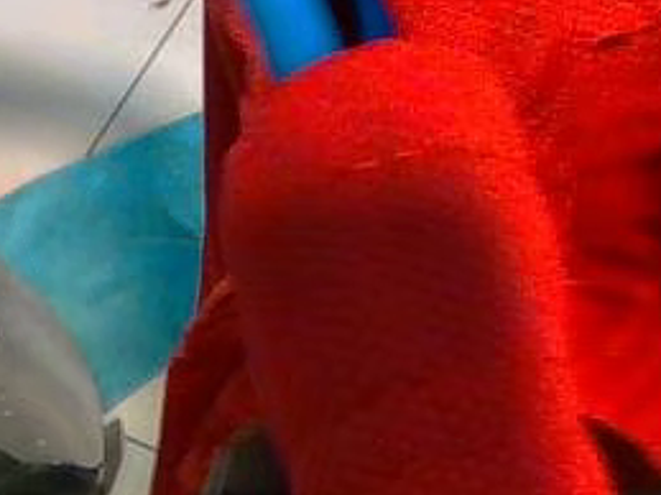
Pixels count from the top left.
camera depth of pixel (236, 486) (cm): 7.6
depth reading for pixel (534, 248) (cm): 7.0
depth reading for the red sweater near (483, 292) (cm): 6.8
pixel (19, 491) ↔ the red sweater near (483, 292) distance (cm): 63.3
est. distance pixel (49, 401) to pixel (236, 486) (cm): 51.0
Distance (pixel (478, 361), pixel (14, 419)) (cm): 51.9
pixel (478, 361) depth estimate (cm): 6.7
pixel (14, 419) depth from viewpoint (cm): 54.7
